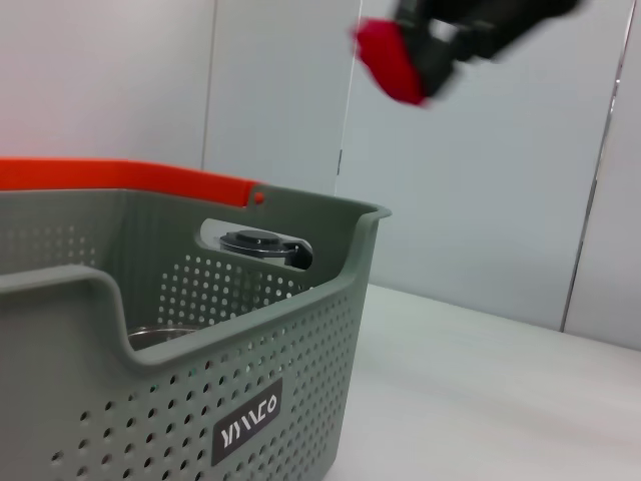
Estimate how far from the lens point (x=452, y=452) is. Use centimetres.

48.6 cm

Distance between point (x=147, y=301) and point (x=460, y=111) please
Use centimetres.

57.2 cm

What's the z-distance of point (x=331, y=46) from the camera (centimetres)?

90.5 cm

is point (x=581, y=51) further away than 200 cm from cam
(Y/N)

N

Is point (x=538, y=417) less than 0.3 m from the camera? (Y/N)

N

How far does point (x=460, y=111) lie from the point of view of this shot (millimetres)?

904 mm

